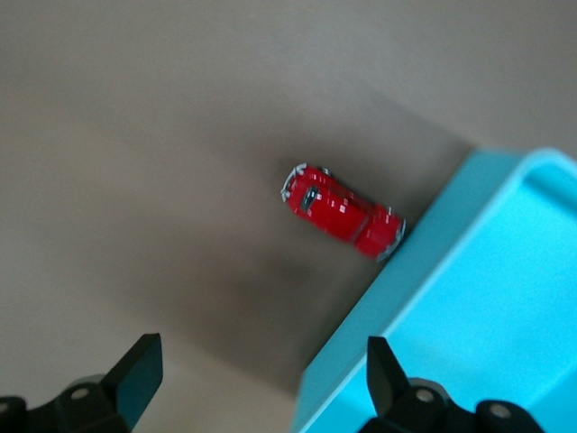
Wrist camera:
How must the blue box at (471, 304) translate in the camera frame (left/right, up/down, forward/back) to arrive where the red beetle toy at (367, 225) is? (in centimetres)
11.6 centimeters left, 8.0 centimeters up and 4.8 centimeters back.
Robot gripper fingers open to 1.9 centimeters: is the red beetle toy too wide to fit between them?
Yes.
